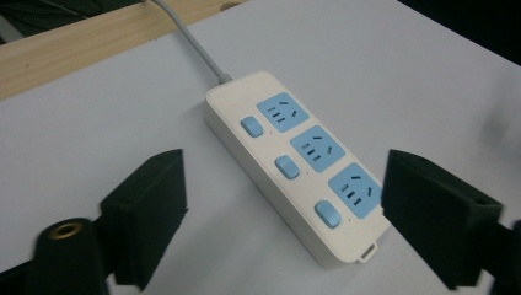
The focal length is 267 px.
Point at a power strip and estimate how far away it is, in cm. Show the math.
Location: (295, 160)
Opposite edges: (235, 80), (374, 254)
Apparent span = √((374 − 235)² + (254 − 80)²) = 223 px
Real span ≈ 17.5 cm
Distance from the camera = focal length × real span / apparent span = 267 × 17.5 / 223 = 21.0 cm
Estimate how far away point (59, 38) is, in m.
0.287
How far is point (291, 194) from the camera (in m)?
0.181
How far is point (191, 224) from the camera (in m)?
0.185
